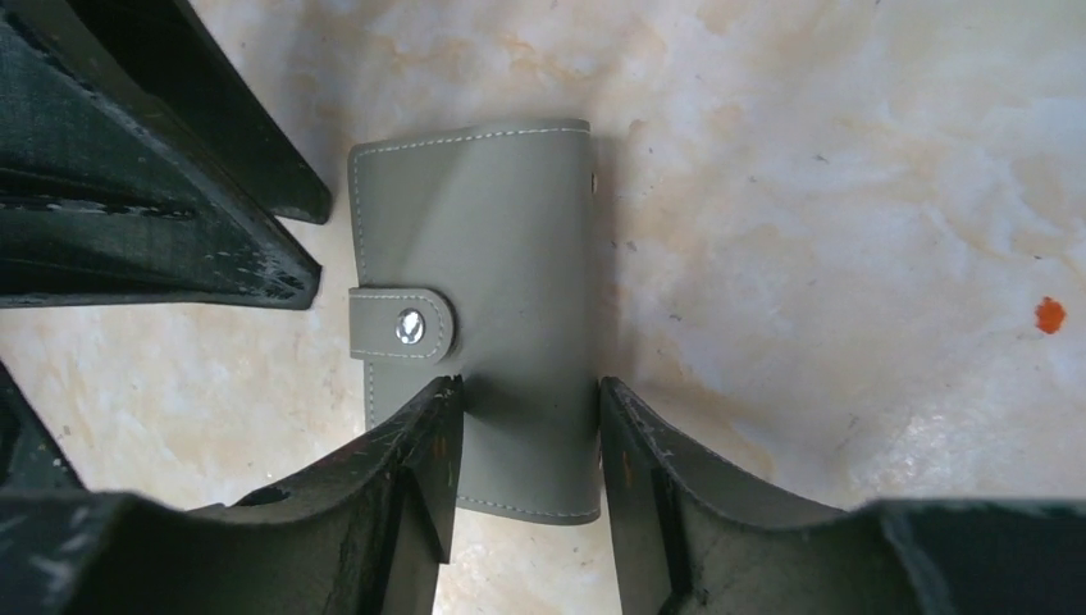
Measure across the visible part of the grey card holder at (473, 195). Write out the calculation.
True size ≈ 10.1 cm
Edges: (468, 129), (477, 509)
Apparent size = sqrt((477 - 468)^2 + (509 - 129)^2) = 380 px
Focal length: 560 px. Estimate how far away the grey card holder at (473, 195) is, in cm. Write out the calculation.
Distance from the camera = focal length * true size / apparent size = 560 * 10.1 / 380 = 14.9 cm
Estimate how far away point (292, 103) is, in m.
0.20
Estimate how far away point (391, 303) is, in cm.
15.2
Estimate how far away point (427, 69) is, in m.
0.17
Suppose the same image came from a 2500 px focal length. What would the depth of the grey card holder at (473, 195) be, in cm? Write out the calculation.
Distance from the camera = focal length * true size / apparent size = 2500 * 10.1 / 380 = 66.4 cm
